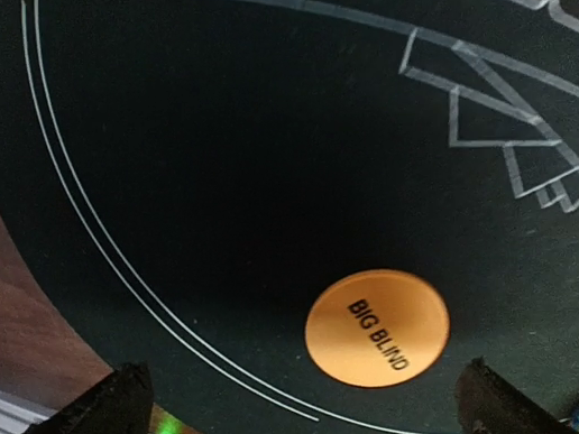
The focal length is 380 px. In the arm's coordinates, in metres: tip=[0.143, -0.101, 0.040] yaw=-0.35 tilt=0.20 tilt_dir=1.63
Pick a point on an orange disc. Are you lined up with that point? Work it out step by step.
Orange disc: at (377, 325)
Where the gripper would land: (312, 326)
Gap right in the picture ≈ 0.022 m
Gap up in the picture ≈ 0.002 m
Picture right, in the arm's axes = (cos(yaw), sin(yaw)) = (cos(-0.35), sin(-0.35)) = (0.939, -0.343)
Picture up, in the arm's axes = (-sin(yaw), cos(yaw)) = (0.343, 0.939)
Move = gap right × picture right + gap up × picture up = 0.022 × (0.939, -0.343) + 0.002 × (0.343, 0.939) = (0.021, -0.006) m
New position = tip + move = (0.143, -0.101) + (0.021, -0.006) = (0.164, -0.107) m
Distance to move = √(0.021² + (-0.006)²) = 0.022 m
Lined up (within 0.02 m)? 0.022 ≥ 0.02, so no
